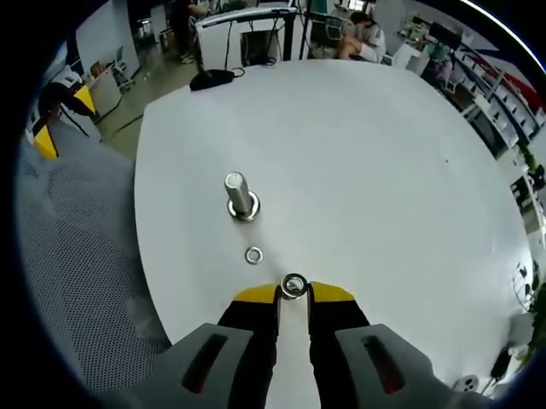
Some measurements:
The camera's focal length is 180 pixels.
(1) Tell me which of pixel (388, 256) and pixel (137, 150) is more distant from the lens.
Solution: pixel (137, 150)
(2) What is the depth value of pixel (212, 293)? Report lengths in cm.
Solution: 17.0
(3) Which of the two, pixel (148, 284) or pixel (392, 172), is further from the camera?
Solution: pixel (392, 172)
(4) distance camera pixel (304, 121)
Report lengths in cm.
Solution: 29.1
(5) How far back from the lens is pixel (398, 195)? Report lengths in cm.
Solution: 23.8
